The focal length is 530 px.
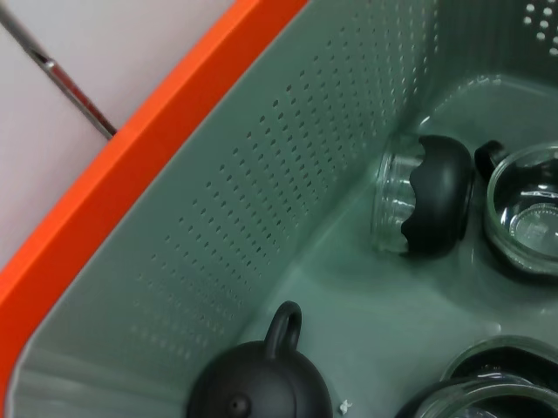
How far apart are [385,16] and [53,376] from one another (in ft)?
0.765

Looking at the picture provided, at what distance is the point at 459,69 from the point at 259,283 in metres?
0.201

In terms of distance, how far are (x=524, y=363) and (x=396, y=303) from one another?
7.7 centimetres

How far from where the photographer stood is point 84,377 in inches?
9.08

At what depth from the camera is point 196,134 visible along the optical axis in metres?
0.215

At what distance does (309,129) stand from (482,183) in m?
0.118

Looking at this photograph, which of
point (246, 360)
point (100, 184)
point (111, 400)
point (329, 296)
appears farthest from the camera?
point (329, 296)

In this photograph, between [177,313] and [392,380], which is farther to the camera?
[392,380]

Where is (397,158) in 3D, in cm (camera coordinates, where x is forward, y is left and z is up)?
(29.1, -6.8, 3.0)

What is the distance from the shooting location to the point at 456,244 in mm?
332

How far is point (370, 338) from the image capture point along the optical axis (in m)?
0.323

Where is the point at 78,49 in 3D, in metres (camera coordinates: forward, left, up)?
(0.188, 0.068, 0.057)

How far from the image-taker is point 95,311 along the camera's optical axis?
0.219 meters

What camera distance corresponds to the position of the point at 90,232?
0.642 ft

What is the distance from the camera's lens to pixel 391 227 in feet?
0.957

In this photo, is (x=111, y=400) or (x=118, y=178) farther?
(x=111, y=400)

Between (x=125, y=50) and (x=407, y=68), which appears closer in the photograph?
(x=125, y=50)

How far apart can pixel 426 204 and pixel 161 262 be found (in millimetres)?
141

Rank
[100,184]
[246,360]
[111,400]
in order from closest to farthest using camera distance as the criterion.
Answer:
[100,184] → [111,400] → [246,360]

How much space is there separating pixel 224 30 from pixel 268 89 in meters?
0.040

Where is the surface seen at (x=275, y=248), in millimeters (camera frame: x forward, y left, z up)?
(321, -2, -22)

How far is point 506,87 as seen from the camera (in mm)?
368

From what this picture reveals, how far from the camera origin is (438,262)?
0.331 m
